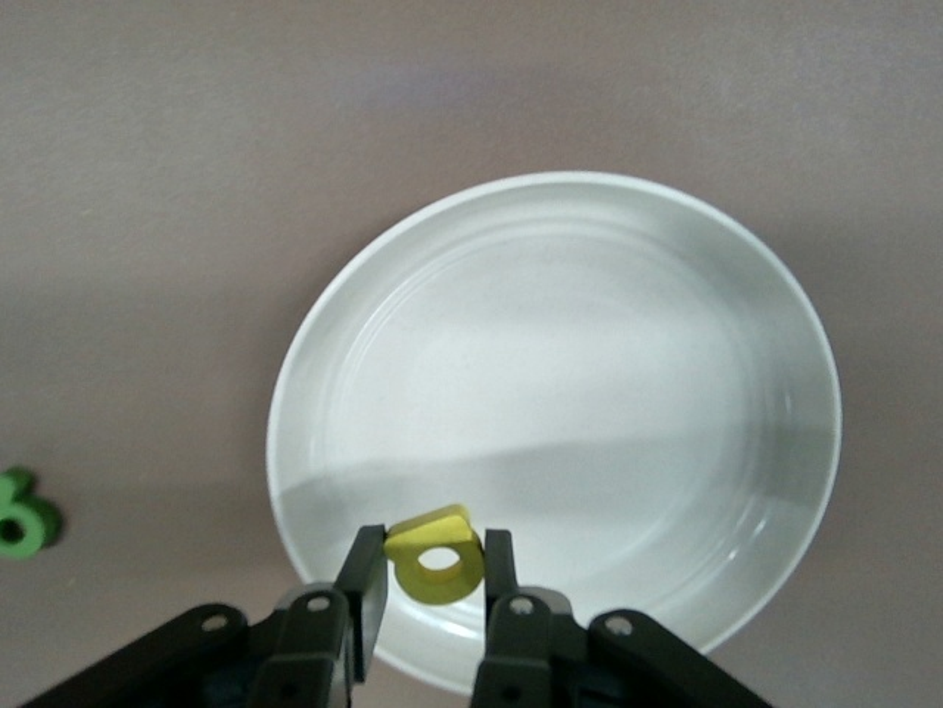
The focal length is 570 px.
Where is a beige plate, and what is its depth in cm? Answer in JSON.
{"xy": [591, 384], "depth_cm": 21.1}
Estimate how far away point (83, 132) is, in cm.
18.4
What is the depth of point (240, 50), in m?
0.180
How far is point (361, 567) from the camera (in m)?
0.136
